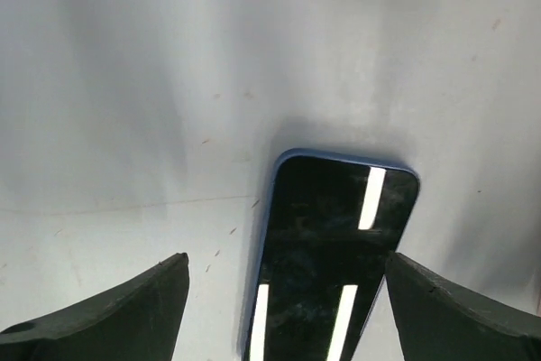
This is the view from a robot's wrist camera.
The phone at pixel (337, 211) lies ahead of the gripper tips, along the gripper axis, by 2.9 centimetres.
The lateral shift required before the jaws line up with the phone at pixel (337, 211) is 2.6 centimetres right.
